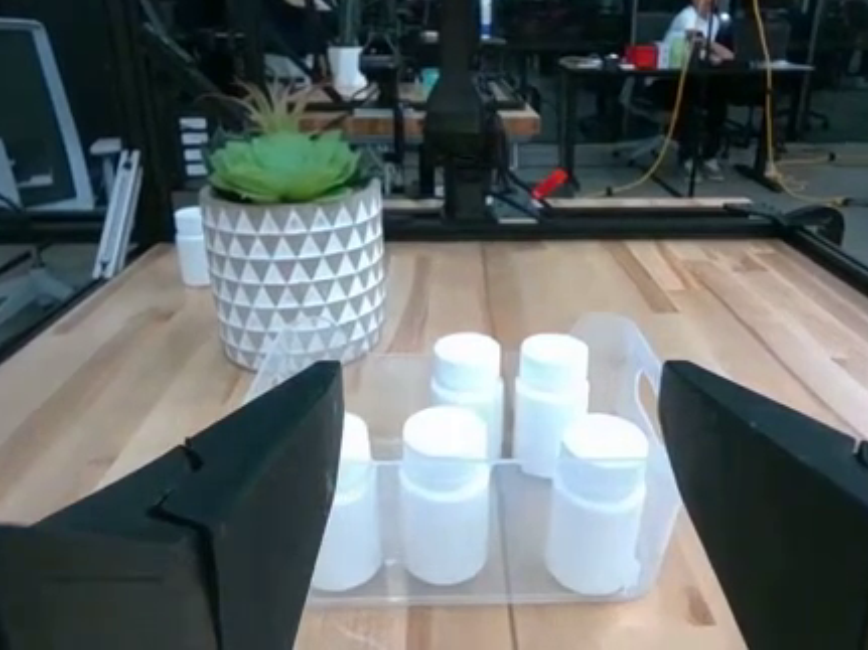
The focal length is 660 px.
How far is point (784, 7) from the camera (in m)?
3.690
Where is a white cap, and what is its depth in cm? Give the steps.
Position in the image: (554, 351)
Opposite edges: (520, 363), (587, 363)
Size in pixels = 587 − 520 = 67 px
Physical size ≈ 3.3 cm
Distance from the camera = focal length × physical size ÷ size in pixels = 660 × 3.3 ÷ 67 = 32.5 cm
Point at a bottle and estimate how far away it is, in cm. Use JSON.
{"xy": [601, 479], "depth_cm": 24.8}
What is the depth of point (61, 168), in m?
2.290
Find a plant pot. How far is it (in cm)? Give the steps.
Position in the image: (295, 254)
Opposite edges: (210, 279), (383, 271)
Size in pixels = √((383 − 210)² + (279 − 271)²) = 173 px
Physical size ≈ 12.2 cm
Distance from the camera = focal length × physical size ÷ size in pixels = 660 × 12.2 ÷ 173 = 46.5 cm
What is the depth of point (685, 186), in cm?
349.4
